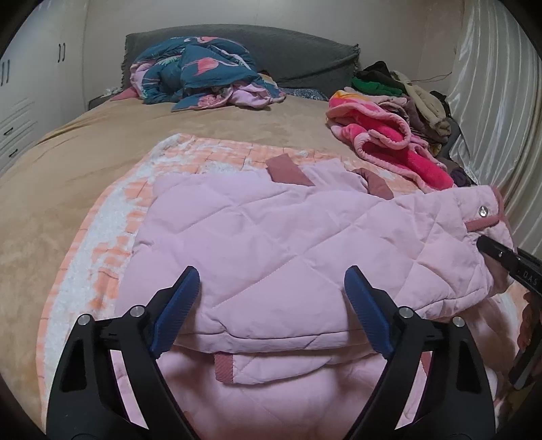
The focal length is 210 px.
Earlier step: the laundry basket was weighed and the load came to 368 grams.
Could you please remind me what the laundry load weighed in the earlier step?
The laundry load weighed 368 grams.

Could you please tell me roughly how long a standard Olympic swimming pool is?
50 metres.

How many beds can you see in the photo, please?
Just one bed.

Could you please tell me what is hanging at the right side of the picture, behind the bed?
It is a pale grey curtain.

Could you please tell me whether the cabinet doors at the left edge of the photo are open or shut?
The cabinet doors are shut.

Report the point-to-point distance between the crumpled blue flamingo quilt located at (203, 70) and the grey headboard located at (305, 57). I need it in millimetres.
1121

